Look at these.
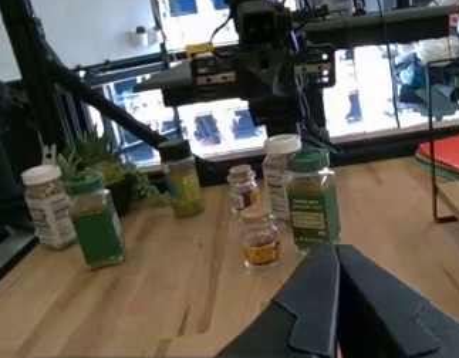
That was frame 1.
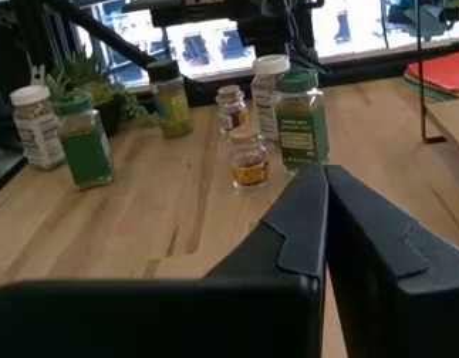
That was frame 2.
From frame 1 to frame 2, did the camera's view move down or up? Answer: Down.
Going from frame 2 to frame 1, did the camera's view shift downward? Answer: No.
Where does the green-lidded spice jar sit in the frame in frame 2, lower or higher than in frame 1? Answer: Higher.
